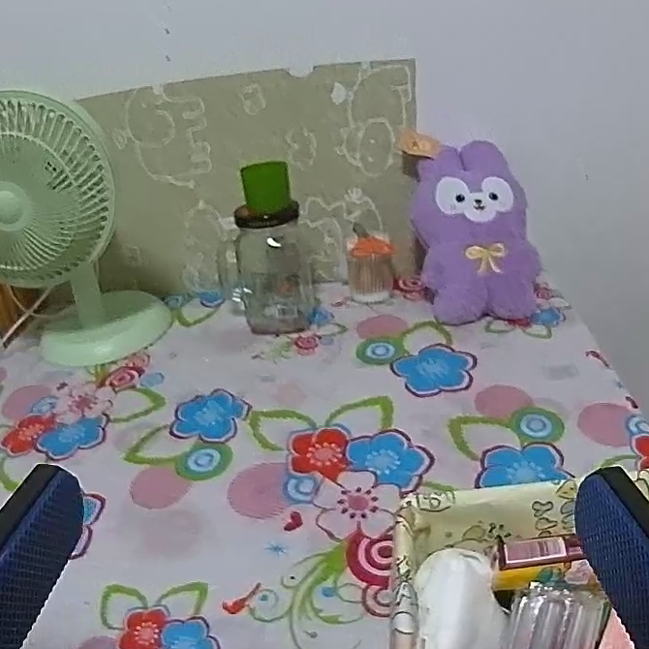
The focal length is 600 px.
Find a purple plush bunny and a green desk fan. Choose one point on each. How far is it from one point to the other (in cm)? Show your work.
Purple plush bunny: at (469, 203), depth: about 65.2 cm
Green desk fan: at (22, 191), depth: about 51.5 cm
Gap in the image plane: about 45.2 cm
Depth gap = 65.2 - 51.5 = 13.7 cm
Straight-line distance = sqrt(gap in the image plane^2 + depth gap^2) = sqrt(45.2^2 + 13.7^2) = 47.2 cm
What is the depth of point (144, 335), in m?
0.687
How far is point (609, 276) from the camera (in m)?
0.788
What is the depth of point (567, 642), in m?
0.227
